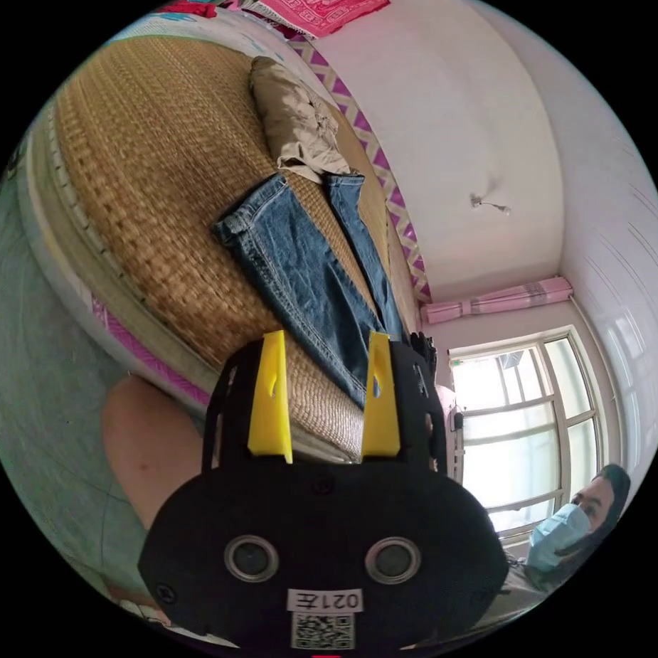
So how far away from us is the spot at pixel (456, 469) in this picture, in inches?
65.2 in.

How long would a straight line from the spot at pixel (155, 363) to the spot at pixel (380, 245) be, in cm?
110.1 cm.

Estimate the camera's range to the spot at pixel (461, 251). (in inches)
92.5 in.

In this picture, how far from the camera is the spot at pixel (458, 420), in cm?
198.4 cm.

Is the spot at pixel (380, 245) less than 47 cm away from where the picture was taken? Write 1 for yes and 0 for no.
0

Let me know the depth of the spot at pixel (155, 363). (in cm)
13.4 cm.

